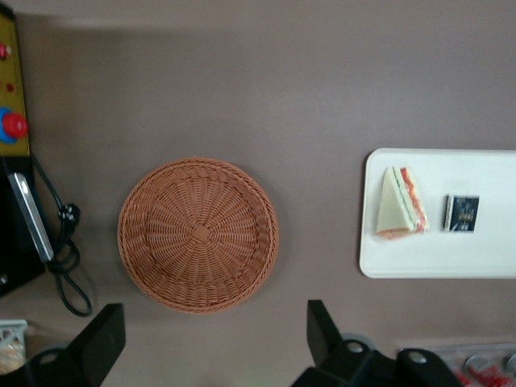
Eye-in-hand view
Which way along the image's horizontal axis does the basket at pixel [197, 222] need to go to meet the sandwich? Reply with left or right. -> right
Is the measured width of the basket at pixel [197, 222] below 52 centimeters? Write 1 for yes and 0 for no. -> 1
